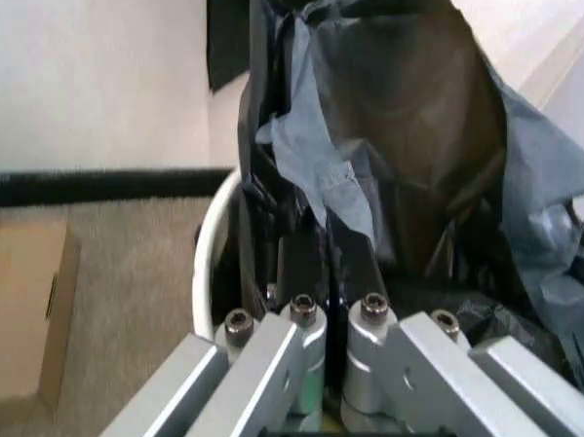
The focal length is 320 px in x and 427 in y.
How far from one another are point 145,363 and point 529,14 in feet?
2.363

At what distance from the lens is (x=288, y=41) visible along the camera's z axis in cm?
16.0

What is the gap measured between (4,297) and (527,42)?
83.5cm

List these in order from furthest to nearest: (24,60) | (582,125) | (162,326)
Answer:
(582,125) → (162,326) → (24,60)

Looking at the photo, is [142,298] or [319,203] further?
[142,298]

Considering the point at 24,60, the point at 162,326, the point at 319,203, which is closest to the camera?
the point at 319,203

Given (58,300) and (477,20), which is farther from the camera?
(477,20)

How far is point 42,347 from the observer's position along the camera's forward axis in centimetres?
35.5

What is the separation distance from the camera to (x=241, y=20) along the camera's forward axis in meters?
0.370

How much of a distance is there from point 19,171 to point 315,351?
0.552 meters

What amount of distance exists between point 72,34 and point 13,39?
60mm

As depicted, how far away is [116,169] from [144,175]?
0.043m

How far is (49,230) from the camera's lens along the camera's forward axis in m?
0.430

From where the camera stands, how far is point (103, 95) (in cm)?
41.4

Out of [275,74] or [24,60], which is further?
[24,60]

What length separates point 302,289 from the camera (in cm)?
9.9

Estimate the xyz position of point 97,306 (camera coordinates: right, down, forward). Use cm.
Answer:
(-27.9, 9.5, 44.9)

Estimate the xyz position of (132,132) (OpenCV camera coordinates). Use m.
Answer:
(-0.230, -0.092, 0.453)

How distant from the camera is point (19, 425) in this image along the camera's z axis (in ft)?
1.166

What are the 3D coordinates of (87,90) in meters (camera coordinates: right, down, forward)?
(-0.263, -0.124, 0.404)

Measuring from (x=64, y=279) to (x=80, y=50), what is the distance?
0.739 ft

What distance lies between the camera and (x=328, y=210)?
13.2 centimetres

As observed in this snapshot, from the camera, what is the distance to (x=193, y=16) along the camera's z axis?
1.283ft
